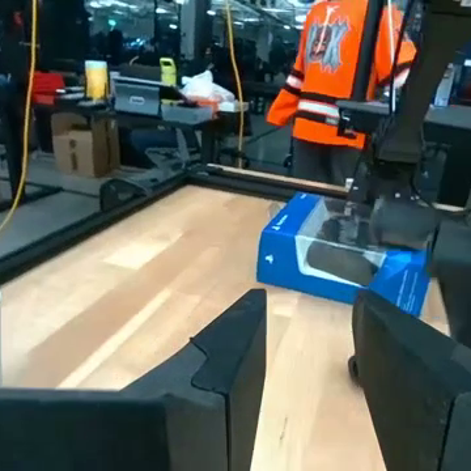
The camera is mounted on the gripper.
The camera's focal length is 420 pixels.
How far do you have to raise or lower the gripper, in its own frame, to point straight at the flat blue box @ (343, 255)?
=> 11.7cm down
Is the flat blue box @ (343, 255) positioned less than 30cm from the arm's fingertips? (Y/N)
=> N
